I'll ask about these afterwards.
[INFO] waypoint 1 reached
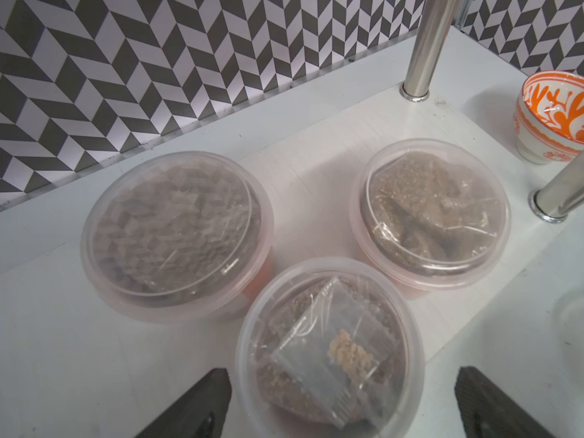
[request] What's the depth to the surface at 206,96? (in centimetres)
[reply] 33.3
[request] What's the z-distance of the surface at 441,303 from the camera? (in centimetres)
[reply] 14.4
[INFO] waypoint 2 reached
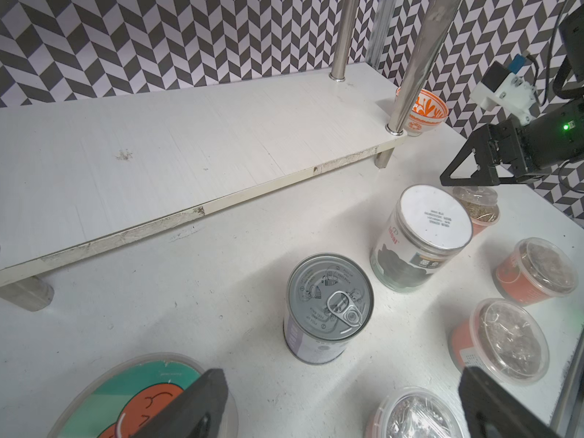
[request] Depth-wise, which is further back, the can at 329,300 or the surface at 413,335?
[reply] surface at 413,335
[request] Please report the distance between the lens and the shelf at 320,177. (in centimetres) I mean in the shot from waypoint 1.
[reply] 20.3
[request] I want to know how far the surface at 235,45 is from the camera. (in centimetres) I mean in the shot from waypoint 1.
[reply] 30.8
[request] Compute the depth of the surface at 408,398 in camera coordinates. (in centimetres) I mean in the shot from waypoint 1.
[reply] 7.5
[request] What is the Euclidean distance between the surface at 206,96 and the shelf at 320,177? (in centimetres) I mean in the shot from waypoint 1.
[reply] 21.3
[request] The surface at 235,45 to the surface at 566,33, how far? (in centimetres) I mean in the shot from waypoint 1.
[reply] 49.7
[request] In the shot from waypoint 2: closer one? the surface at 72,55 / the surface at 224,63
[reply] surface at 72,55
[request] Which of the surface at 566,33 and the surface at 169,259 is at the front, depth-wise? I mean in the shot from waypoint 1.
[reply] surface at 169,259
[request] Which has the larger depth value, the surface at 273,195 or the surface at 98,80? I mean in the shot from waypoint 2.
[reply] surface at 98,80
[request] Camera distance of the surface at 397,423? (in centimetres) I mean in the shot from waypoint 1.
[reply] 7.3
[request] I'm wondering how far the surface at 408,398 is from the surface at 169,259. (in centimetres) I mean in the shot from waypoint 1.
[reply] 10.6
